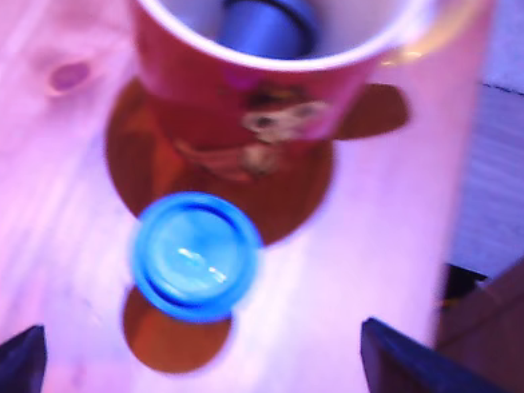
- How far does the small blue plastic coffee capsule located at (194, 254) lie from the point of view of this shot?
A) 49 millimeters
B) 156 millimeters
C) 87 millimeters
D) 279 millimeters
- B) 156 millimeters
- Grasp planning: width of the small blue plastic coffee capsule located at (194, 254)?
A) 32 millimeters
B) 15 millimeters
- A) 32 millimeters
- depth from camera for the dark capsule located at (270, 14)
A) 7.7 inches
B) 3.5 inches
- A) 7.7 inches
